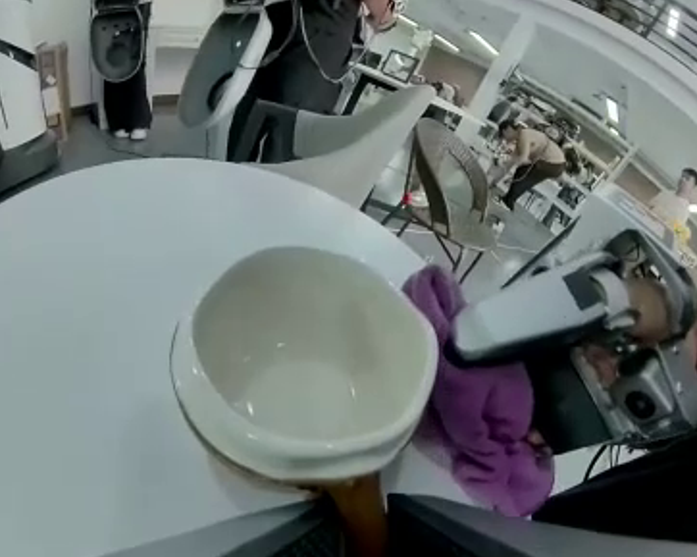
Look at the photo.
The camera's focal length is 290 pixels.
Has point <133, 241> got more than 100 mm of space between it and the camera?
yep
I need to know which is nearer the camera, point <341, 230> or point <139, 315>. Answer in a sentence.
Point <139, 315> is closer.
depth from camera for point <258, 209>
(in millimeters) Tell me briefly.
Maybe 264 mm.
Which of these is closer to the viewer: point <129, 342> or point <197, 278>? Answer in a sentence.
Point <129, 342> is the nearer one.
